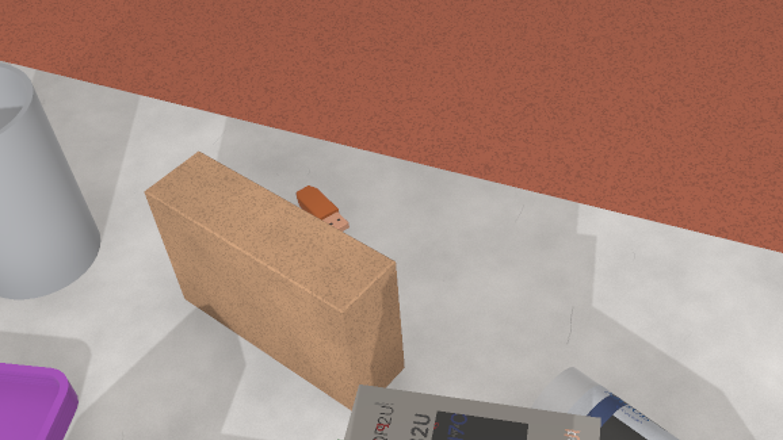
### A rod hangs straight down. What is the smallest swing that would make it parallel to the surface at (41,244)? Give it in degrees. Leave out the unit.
0

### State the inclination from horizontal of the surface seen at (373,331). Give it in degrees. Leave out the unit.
90

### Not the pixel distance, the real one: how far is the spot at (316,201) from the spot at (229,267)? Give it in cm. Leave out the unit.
12

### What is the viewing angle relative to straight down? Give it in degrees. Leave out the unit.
45

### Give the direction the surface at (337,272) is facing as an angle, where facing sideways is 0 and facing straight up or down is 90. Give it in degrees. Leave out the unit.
90

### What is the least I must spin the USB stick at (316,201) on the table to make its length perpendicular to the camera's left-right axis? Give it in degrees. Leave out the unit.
33

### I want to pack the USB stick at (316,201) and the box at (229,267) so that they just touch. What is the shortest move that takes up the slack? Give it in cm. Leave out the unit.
5

